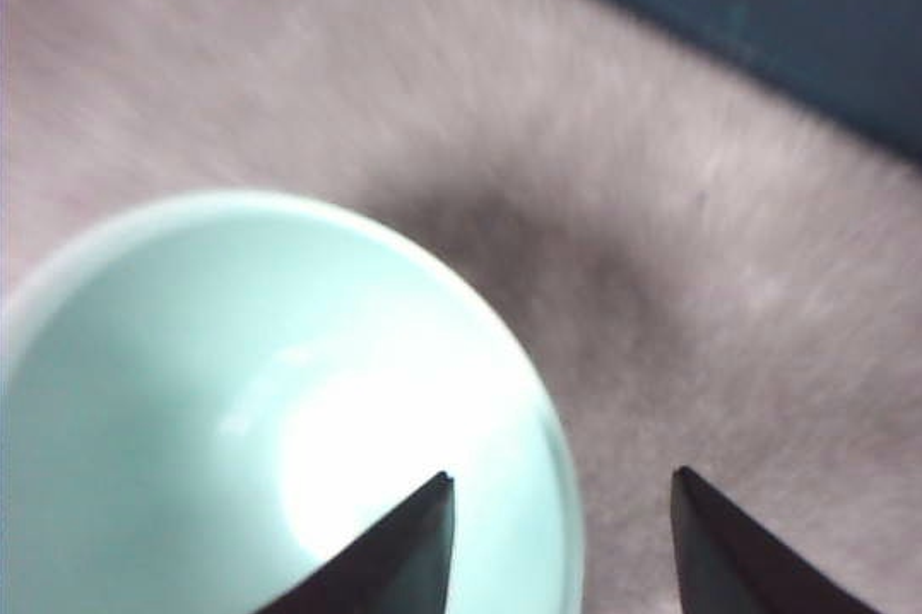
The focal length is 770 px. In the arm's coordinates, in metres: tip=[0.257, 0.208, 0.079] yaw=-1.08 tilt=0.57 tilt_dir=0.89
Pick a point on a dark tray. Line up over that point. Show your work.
Dark tray: pixel (854, 23)
Spot straight below the gripper: (566, 495)
Error right in the picture ~ 0.054 m
Error up in the picture ~ 0.098 m
Picture right, in the arm's axes = (cos(yaw), sin(yaw)) = (cos(-1.08), sin(-1.08)) = (0.471, -0.882)
Picture up, in the arm's axes = (-sin(yaw), cos(yaw)) = (0.882, 0.471)
Move = error right * picture right + error up * picture up = 0.054 * (0.471, -0.882) + 0.098 * (0.882, 0.471) = (0.112, -0.001) m
New position = tip + move = (0.257, 0.208) + (0.112, -0.001) = (0.369, 0.207) m
Length of the move = sqrt(0.112**2 + (-0.001)**2) = 0.112 m
Already lined up (within 0.02 m)? 0.112 >= 0.02, so no
